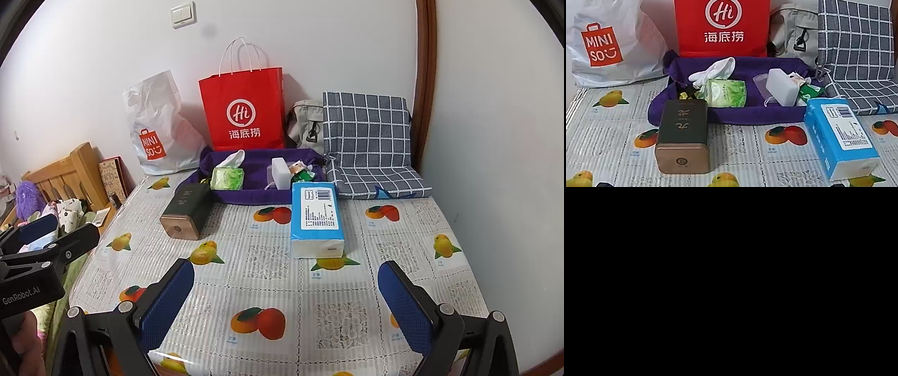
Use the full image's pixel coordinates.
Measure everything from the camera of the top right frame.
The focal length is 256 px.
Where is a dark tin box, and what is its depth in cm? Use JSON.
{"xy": [683, 137], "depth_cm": 38.7}
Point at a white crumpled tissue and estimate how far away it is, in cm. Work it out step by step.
Position in the image: (713, 70)
Edge pixels: (692, 82), (735, 65)
Size in pixels = √((735 - 692)² + (82 - 65)²) = 46 px
Actual size ≈ 10.4 cm
Depth = focal length · actual size / size in pixels = 256 · 10.4 / 46 = 57.9 cm
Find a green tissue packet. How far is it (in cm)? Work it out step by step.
Position in the image: (726, 93)
Edge pixels: (706, 93), (746, 93)
Size in pixels = 746 - 706 = 40 px
Actual size ≈ 7.7 cm
Depth = focal length · actual size / size in pixels = 256 · 7.7 / 40 = 49.3 cm
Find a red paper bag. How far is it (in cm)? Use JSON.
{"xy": [723, 8], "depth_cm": 56.2}
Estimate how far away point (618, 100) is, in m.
0.556
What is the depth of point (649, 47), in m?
0.558
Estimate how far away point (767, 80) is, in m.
0.562
